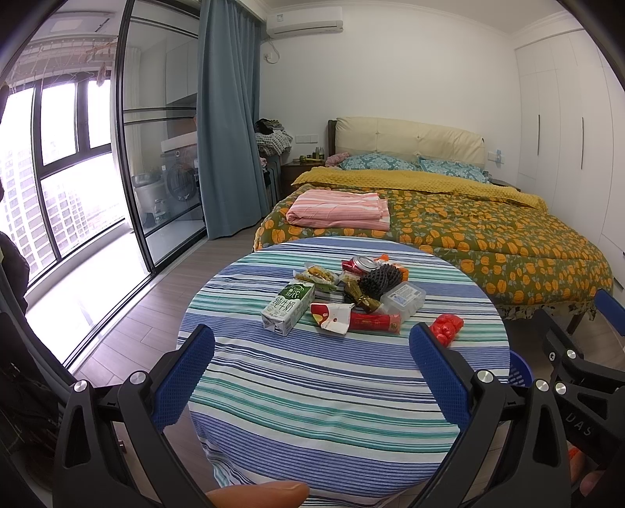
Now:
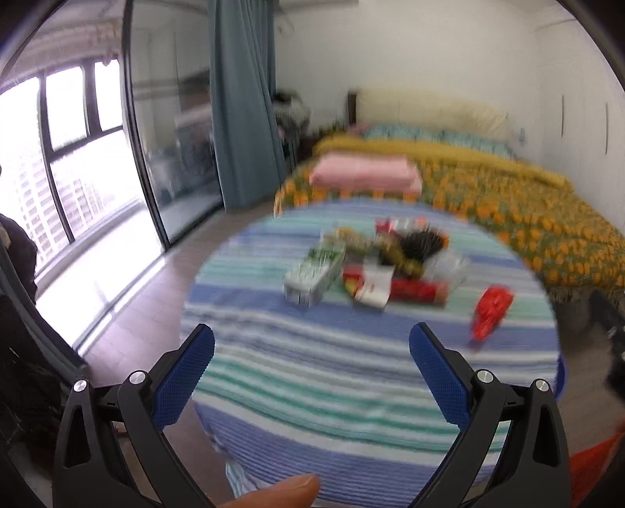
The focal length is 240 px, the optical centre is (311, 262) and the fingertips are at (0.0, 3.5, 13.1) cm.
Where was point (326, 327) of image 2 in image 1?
[297, 351]
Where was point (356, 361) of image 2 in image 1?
[321, 377]
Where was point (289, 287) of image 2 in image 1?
[266, 317]
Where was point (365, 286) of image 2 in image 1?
[329, 317]
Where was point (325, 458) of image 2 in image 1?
[295, 452]
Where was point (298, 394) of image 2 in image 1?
[274, 404]
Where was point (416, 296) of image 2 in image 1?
[373, 325]
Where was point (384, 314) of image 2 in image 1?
[345, 340]
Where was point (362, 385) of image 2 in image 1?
[325, 397]
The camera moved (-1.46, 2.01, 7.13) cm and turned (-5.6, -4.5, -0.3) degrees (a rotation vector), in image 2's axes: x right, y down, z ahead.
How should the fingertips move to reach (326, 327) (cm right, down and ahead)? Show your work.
Same point in image 1: (297, 351)
Lens distortion: too large to triangulate
Estimated depth ≈ 30.7 cm
Right of the camera ≈ 1.9 cm
Down from the camera ≈ 8.6 cm
From the fingertips = (right, down, depth) − fingertips = (1.9, 8.6, 30.7) − (0.0, 3.5, 13.1) = (1.9, 5.1, 17.6) cm
Between the fingers? no
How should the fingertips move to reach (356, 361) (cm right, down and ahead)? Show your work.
Same point in image 1: (321, 377)
Lens distortion: too large to triangulate
Estimated depth ≈ 25.9 cm
Right of the camera ≈ 5.1 cm
Down from the camera ≈ 11.5 cm
From the fingertips = (right, down, depth) − fingertips = (5.1, 11.5, 25.9) − (0.0, 3.5, 13.1) = (5.1, 8.0, 12.8) cm
Between the fingers? no
